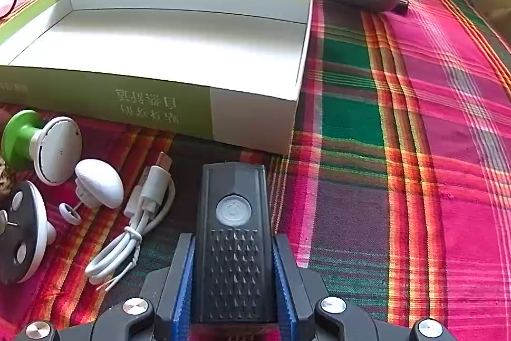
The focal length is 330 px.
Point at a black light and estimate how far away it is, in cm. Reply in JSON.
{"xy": [233, 246], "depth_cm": 10.9}
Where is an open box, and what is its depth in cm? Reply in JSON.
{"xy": [137, 96], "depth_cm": 15.2}
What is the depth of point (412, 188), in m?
0.147
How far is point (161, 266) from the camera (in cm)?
12.6
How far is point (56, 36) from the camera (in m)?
0.248
